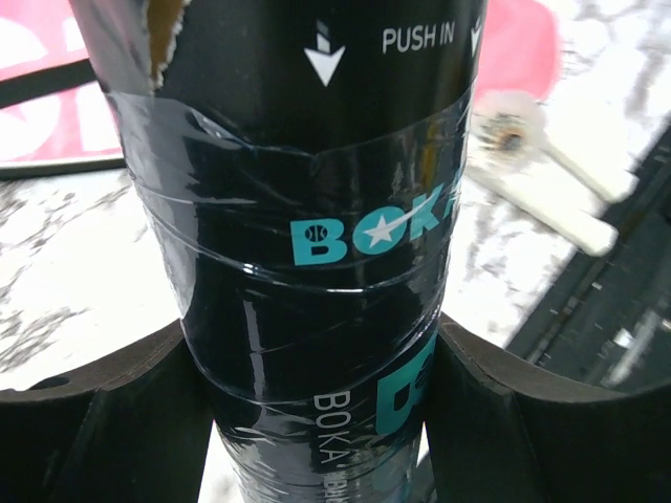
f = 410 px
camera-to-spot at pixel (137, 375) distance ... 81 millimeters
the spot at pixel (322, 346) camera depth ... 81 millimeters
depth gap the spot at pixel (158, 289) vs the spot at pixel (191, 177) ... 256 millimeters
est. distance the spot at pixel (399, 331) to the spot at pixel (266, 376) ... 30 millimeters
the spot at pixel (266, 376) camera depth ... 87 millimeters
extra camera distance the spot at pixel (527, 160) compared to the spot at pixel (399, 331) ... 251 millimeters
